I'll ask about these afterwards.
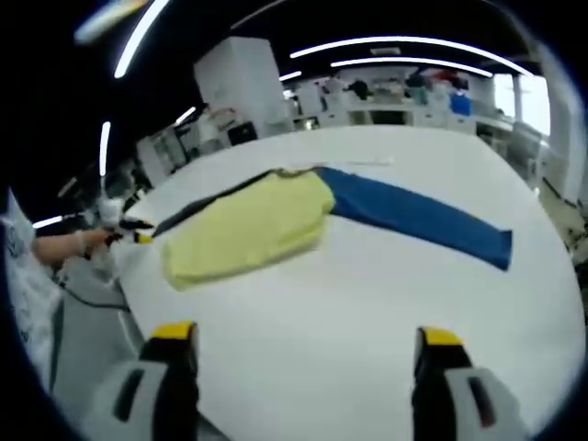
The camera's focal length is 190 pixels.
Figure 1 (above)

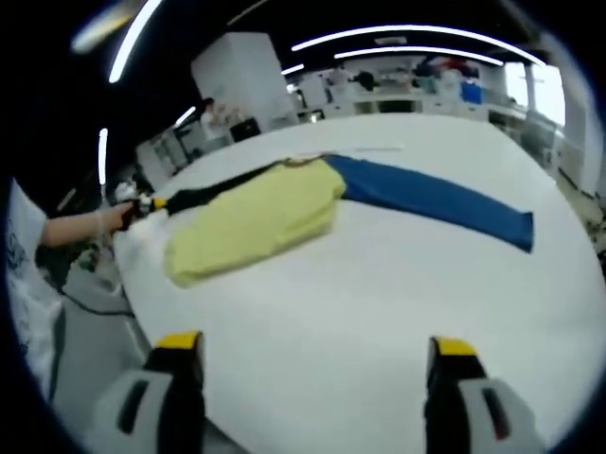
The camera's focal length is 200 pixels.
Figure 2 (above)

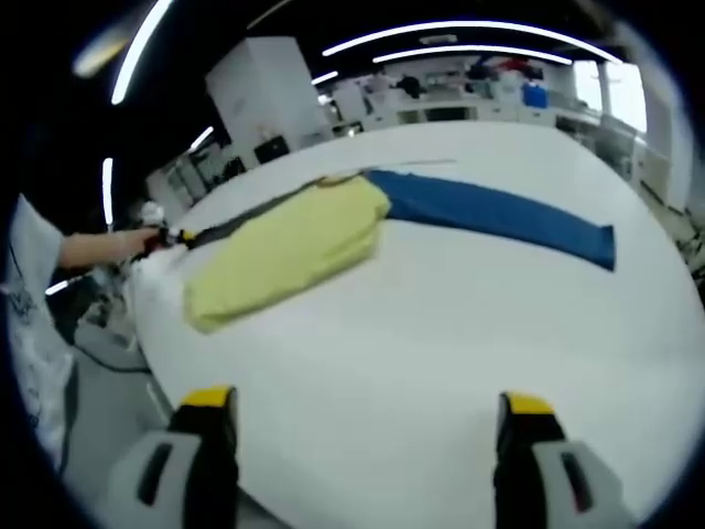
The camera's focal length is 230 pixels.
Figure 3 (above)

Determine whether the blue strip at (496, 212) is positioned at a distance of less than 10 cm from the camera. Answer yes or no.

no

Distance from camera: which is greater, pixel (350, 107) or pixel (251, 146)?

It's pixel (251, 146).

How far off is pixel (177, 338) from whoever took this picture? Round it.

Around 26 cm.

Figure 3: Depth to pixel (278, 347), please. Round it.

It's about 20 cm away.

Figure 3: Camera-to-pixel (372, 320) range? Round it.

The depth is 19 cm.

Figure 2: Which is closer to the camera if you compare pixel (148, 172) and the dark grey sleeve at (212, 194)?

The dark grey sleeve at (212, 194).

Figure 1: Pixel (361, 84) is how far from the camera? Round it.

It's 440 cm away.

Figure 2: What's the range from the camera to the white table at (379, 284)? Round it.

I'd estimate 18 cm.

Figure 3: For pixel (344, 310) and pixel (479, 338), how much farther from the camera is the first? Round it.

Looks like 6 cm.

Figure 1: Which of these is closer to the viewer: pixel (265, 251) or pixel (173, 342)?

I'd say pixel (173, 342).

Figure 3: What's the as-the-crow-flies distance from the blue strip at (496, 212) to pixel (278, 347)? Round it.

29 cm

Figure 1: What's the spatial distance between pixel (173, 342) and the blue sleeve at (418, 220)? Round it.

Roughly 31 cm in a straight line.

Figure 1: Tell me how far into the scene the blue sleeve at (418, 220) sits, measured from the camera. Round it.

It's roughly 25 cm from the lens.

